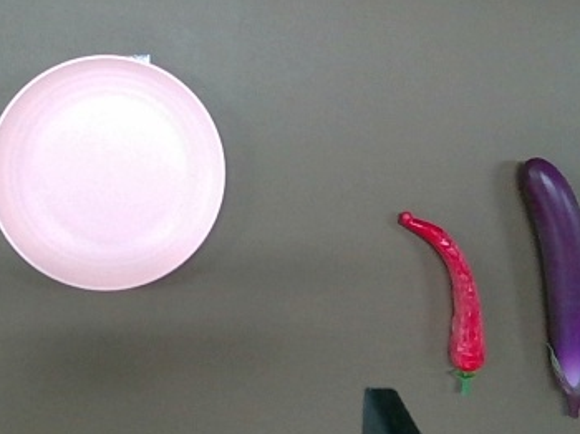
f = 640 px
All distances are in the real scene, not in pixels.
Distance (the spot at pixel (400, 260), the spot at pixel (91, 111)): 31.3 centimetres
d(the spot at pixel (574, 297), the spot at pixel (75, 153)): 47.1 centimetres
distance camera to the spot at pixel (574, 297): 63.1 centimetres
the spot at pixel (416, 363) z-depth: 63.6 centimetres
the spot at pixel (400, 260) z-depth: 62.0 centimetres
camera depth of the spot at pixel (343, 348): 61.8 centimetres
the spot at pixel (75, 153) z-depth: 53.4 centimetres
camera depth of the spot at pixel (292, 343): 60.6 centimetres
